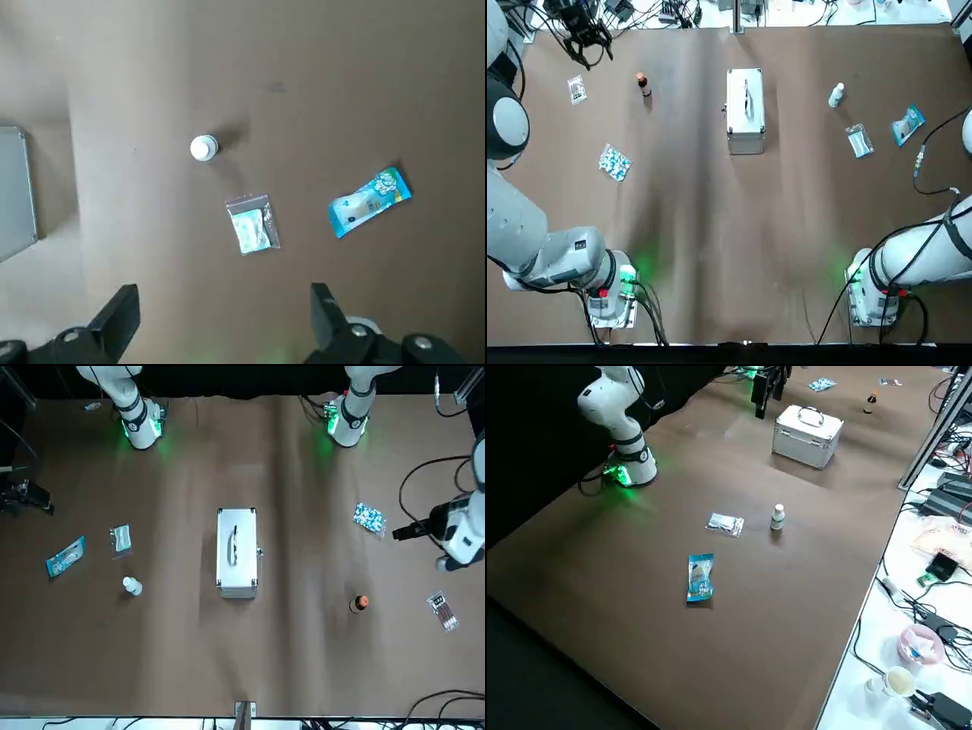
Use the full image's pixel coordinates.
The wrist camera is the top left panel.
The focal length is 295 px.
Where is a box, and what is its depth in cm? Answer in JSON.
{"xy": [15, 193], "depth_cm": 56.5}
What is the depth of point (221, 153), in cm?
59.7
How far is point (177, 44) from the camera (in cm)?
56.0
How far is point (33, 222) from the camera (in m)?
0.62
